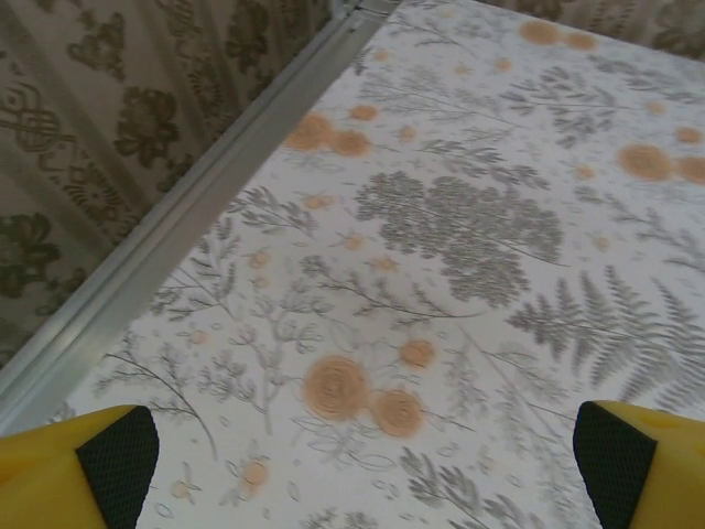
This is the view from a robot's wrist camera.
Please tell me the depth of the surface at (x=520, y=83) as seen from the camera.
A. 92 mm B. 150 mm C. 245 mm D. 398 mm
D.
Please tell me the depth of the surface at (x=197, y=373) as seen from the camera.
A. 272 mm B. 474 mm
A.
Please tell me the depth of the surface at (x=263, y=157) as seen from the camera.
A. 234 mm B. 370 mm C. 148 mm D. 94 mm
B.
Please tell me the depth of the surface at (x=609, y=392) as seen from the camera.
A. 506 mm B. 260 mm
B.
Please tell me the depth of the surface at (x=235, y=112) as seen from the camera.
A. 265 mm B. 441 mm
B.
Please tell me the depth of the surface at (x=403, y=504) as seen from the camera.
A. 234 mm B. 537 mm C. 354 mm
A.
